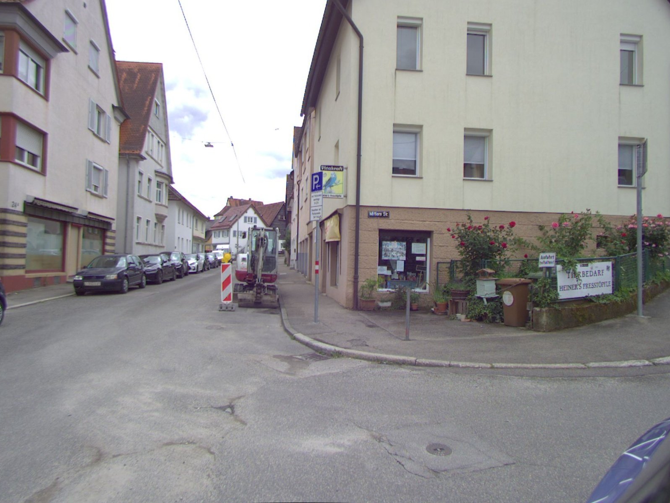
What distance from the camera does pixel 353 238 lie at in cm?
1176

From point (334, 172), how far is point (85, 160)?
14.3 meters

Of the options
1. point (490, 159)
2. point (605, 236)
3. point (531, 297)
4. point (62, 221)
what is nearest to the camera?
point (531, 297)

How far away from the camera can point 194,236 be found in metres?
48.1

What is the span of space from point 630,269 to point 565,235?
5.10 ft

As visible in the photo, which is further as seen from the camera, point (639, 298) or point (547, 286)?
point (639, 298)

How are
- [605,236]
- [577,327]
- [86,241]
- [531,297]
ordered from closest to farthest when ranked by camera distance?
[577,327] → [531,297] → [605,236] → [86,241]

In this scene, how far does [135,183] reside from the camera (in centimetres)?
2690

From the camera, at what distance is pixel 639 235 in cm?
1048

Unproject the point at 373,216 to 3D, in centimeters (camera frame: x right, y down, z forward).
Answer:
(107, -94, 1186)

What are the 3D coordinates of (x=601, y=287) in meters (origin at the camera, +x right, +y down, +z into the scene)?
(5.05, 0.66, 8.32)

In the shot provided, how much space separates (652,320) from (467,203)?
5.42 metres

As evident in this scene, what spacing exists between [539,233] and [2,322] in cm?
1391

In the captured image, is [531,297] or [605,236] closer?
[531,297]

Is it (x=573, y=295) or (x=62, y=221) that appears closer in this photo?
(x=573, y=295)

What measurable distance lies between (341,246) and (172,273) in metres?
13.0

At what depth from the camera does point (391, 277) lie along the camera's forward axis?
13531 millimetres

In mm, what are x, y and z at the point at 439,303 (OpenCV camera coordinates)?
(2536, 1221, 10434)

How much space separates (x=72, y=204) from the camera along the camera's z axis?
59.3 feet

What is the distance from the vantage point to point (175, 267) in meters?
22.7

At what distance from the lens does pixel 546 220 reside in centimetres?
1265

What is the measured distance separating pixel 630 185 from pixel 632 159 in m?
1.15

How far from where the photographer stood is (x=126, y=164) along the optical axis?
26.6 meters
